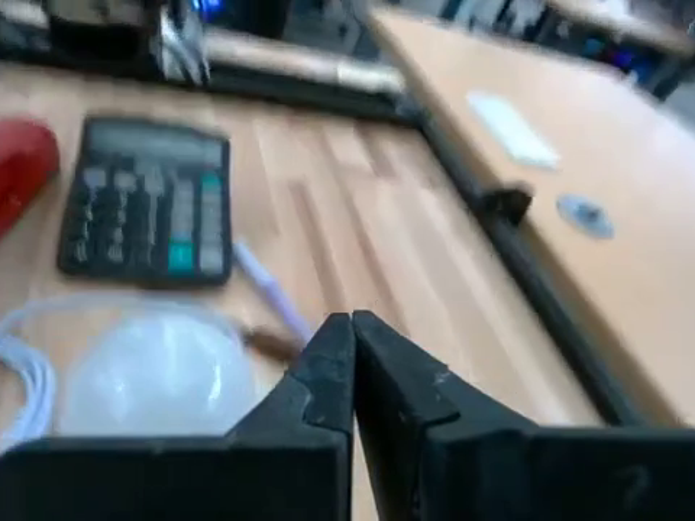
[request] What's the distance from my viewpoint to the black calculator?
[reply] 339 millimetres.
[request] Grasp planning: width of the black calculator?
[reply] 118 millimetres.
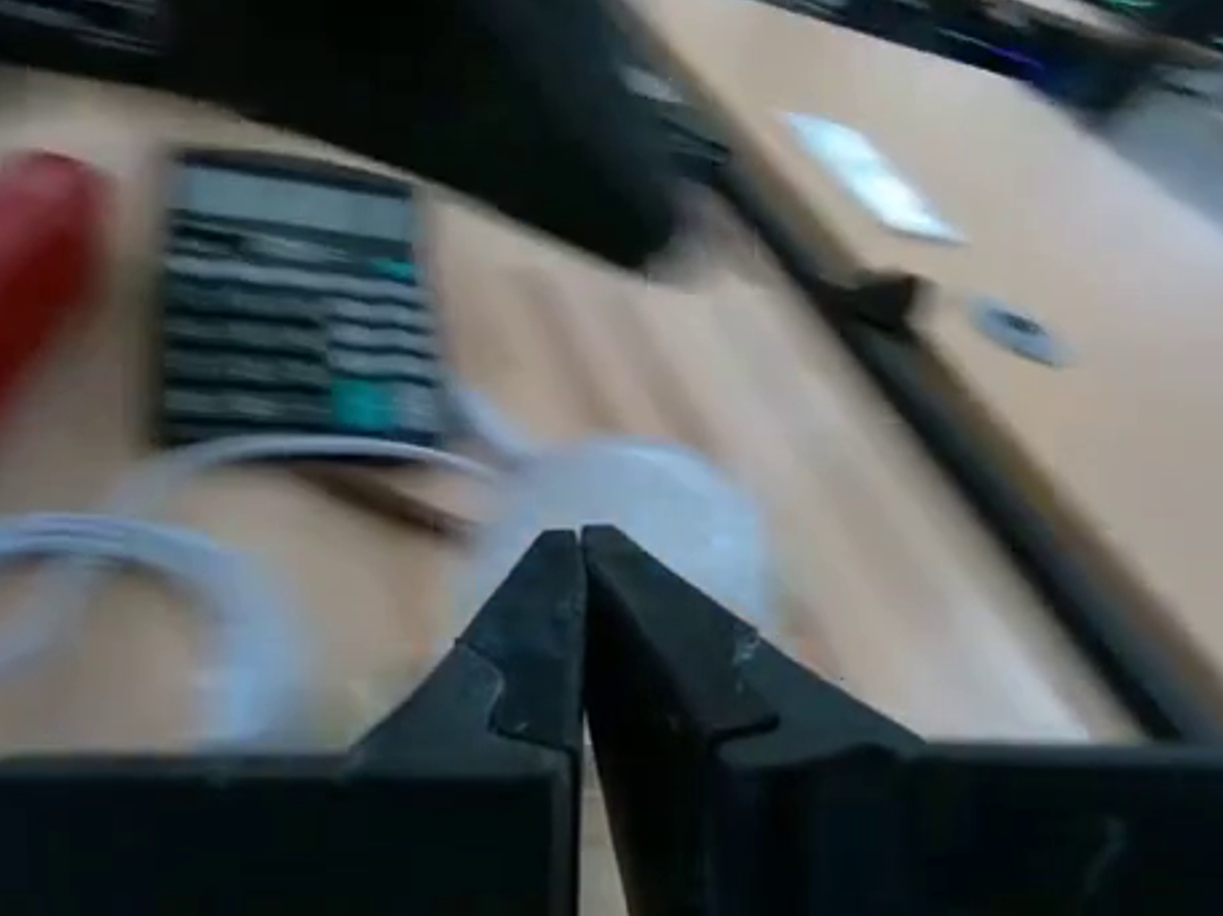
[request] What's the distance from my viewpoint to the black calculator?
[reply] 352 millimetres.
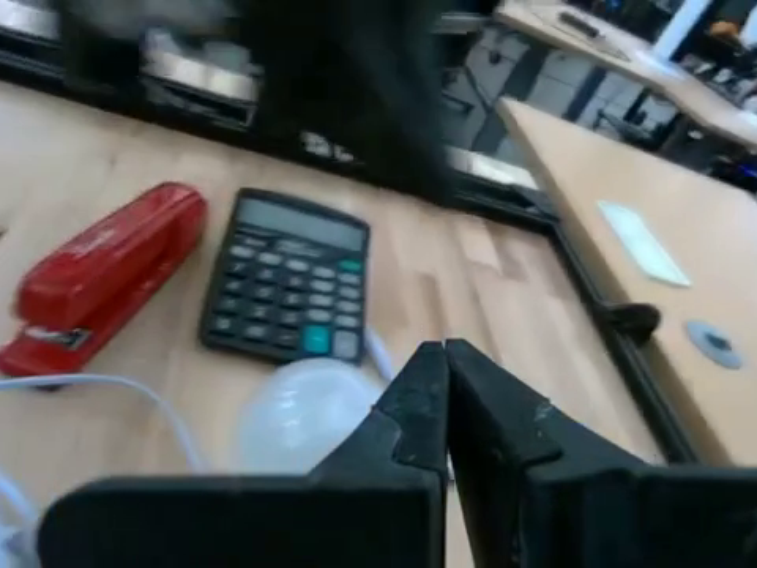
[request] What's the distance from my viewpoint to the black calculator?
[reply] 374 millimetres.
